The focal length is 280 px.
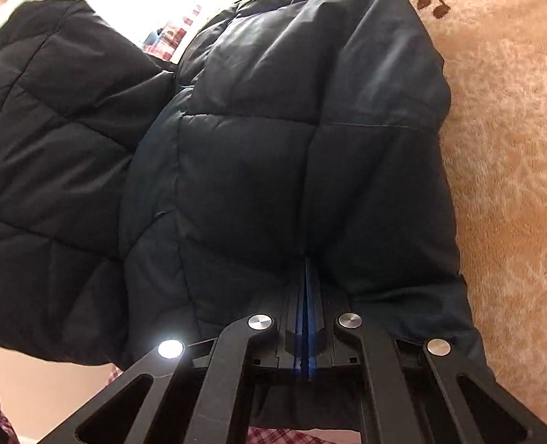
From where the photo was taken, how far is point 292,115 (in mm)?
109

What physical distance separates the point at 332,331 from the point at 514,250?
9.0cm

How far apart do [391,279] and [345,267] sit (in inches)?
0.70

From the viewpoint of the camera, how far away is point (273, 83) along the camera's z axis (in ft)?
0.36

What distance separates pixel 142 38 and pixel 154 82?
7.714ft

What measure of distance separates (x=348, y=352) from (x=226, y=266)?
0.07m

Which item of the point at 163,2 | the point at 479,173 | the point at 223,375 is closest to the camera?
the point at 223,375

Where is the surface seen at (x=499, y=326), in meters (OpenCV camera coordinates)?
(0.095, 0.048, 0.086)

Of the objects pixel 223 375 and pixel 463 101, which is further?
pixel 463 101

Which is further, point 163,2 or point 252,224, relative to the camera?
point 163,2

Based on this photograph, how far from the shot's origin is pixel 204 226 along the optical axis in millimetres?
123

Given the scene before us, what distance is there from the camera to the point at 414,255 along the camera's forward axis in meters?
0.09

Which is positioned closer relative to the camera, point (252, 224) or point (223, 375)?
point (223, 375)

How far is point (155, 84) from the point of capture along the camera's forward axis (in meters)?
0.18

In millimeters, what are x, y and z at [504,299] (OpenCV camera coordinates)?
(98, 37, 88)

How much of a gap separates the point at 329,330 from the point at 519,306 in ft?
0.28

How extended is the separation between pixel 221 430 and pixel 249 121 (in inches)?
4.27

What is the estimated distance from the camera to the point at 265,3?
0.484 ft

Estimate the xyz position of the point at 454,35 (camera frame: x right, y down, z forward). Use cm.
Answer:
(12.3, -12.9, 13.4)

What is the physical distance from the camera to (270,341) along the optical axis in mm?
79

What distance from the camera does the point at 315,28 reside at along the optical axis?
106mm

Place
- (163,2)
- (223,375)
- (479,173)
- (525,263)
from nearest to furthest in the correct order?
(223,375) < (525,263) < (479,173) < (163,2)

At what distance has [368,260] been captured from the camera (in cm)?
9.9
